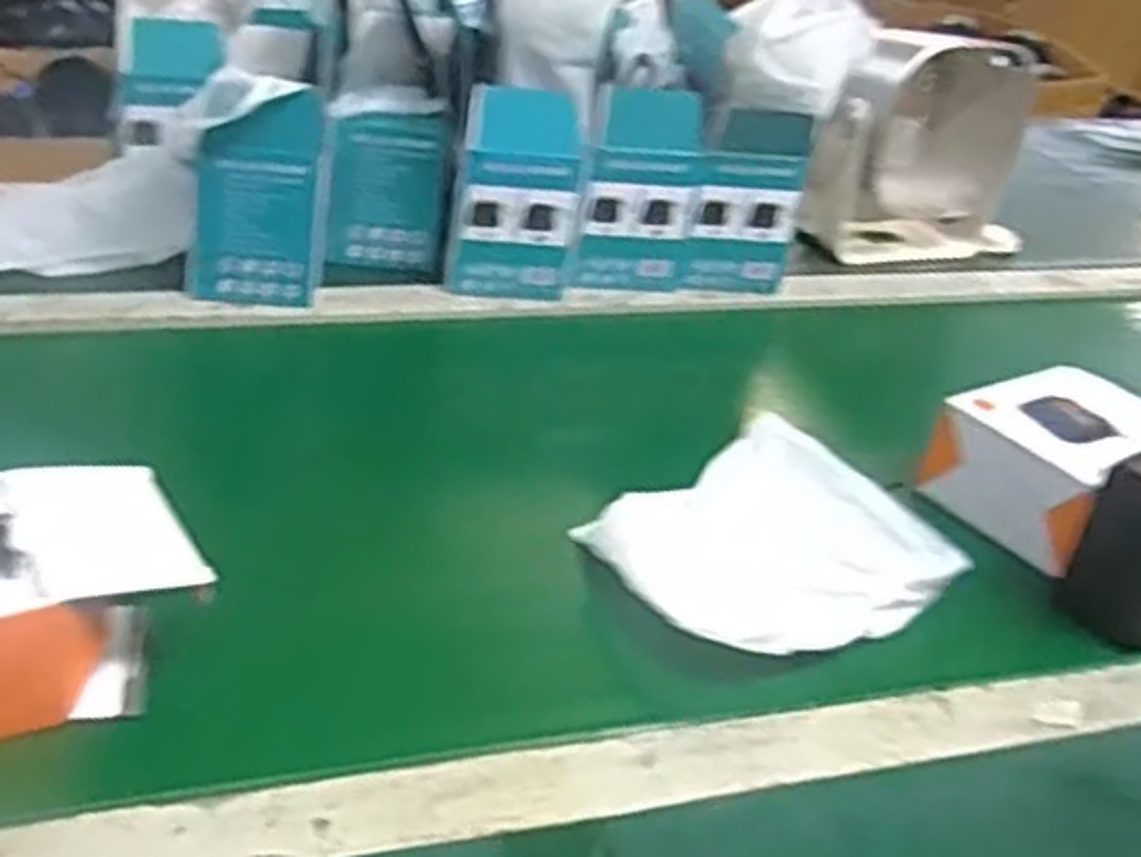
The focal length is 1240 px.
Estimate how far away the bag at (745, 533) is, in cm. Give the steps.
Edge pixels: (570, 531), (970, 566)
Physical span ≈ 20.1 cm
Span in the image = sqrt((970 - 570)^2 + (566 - 531)^2) = 402 px
Distance from the camera = focal length * physical span / span in the image = 1240 * 20.1 / 402 = 62.0 cm
